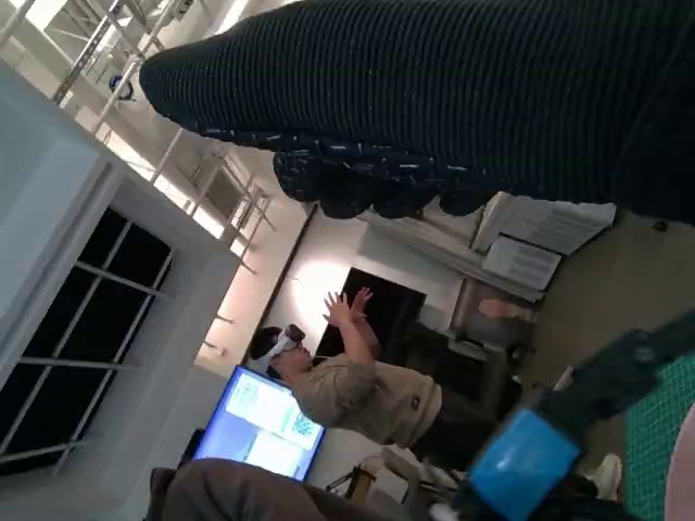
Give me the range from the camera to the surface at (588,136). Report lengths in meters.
Approximately 0.066 m.

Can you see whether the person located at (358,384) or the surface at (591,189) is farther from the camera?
The person located at (358,384), I'd say.

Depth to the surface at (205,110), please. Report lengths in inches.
Maybe 3.4 in.

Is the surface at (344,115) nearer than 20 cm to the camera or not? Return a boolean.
true

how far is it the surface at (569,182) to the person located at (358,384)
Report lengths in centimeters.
I get 137.7 cm.

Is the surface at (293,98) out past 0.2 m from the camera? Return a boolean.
false

